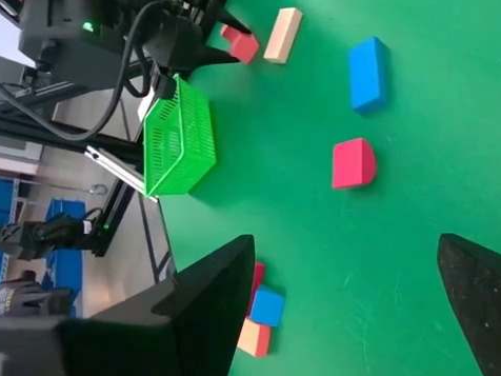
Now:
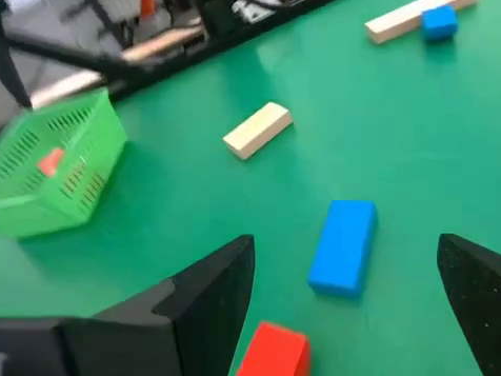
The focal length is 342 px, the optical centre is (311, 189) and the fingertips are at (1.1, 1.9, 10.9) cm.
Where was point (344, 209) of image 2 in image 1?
[357, 50]
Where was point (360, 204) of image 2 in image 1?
[367, 42]
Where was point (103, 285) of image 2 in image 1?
[252, 202]
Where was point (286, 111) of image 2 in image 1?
[294, 8]
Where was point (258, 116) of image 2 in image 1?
[277, 24]
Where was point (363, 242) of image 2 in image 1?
[376, 64]
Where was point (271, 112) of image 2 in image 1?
[284, 15]
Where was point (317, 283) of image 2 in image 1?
[357, 107]
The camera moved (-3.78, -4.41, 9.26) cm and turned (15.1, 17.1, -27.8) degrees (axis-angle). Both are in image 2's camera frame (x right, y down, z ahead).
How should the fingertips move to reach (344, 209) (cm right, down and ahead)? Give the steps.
In image 1: (357, 50)
Lens distortion: small
With the camera's turn undone = (357, 50) rotated by (-15.1, -17.1, 27.8) degrees = (292, 156)
Shift in y = 156 - 209 = -53 px
Pixels from centre = 156 - 189 = -33 px
Depth = (focal length * move down - pixels from centre * move ahead) / shift = (342 * (-4.41) - (-33) * 9.26) / (-53) = (-1508.22 - (-305.58)) / (-53) = -1202.64 / (-53) = 22.7 cm
Right of the camera = (x - centre x) * depth / focal length = (344 - 311) * 22.7 / 342 = 2.2 cm
Down from the camera = (y - centre y) * depth / focal length = (209 - 189) * 22.7 / 342 = 1.3 cm
Offset = (right, down, depth) - fingertips = (2.2, 1.3, 22.7) - (1.1, 1.9, 10.9) = (1.1, -0.6, 11.8) cm
Would closing now pinch that exact spot? no
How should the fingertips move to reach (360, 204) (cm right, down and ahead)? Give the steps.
In image 1: (367, 42)
Lens distortion: small
With the camera's turn undone = (367, 42) rotated by (-15.1, -17.1, 27.8) degrees = (303, 155)
Shift in x = 303 - 360 = -57 px
Pixels from centre = 303 - 311 = -8 px
Depth = (focal length * move right - pixels from centre * move ahead) / shift = (342 * (-3.78) - (-8) * 9.26) / (-57) = (-1292.76 - (-74.08)) / (-57) = -1218.68 / (-57) = 21.4 cm
Right of the camera = (x - centre x) * depth / focal length = (360 - 311) * 21.4 / 342 = 3.1 cm
Down from the camera = (y - centre y) * depth / focal length = (204 - 189) * 21.4 / 342 = 0.9 cm
Offset = (right, down, depth) - fingertips = (3.1, 0.9, 21.4) - (1.1, 1.9, 10.9) = (2.0, -1.0, 10.5) cm
Would closing now pinch that exact spot? no
